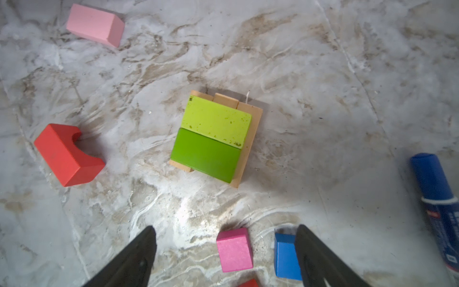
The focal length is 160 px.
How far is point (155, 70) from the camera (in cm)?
18.6
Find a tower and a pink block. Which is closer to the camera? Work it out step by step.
Tower: at (211, 153), depth ≈ 14.3 cm
Pink block: at (95, 23), depth ≈ 18.3 cm
Compare the depths: 14.3 < 18.3
Closer to the camera: tower
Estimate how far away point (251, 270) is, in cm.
16.4
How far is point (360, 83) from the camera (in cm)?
15.3
